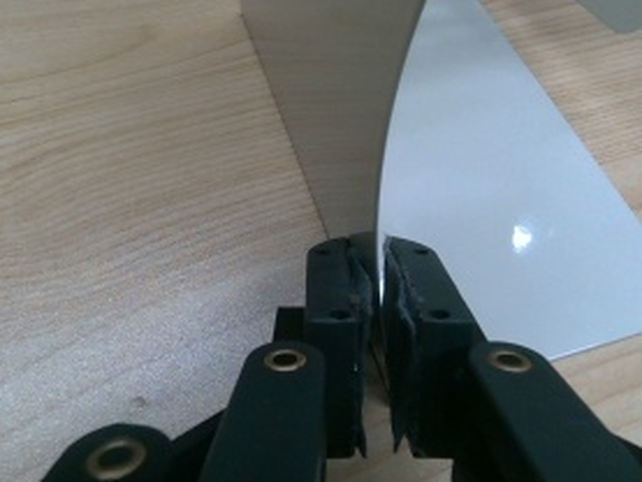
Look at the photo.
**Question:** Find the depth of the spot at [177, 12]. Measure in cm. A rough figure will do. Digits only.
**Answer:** 17

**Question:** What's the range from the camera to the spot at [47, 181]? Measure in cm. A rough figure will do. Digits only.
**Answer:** 12

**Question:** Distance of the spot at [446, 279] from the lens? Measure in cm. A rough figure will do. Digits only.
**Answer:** 8

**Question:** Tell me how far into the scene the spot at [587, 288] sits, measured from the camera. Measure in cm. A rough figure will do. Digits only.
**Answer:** 12

